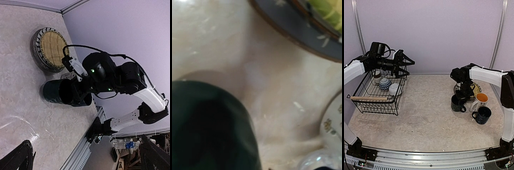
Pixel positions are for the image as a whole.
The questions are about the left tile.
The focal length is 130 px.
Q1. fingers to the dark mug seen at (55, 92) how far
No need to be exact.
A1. around 32 cm

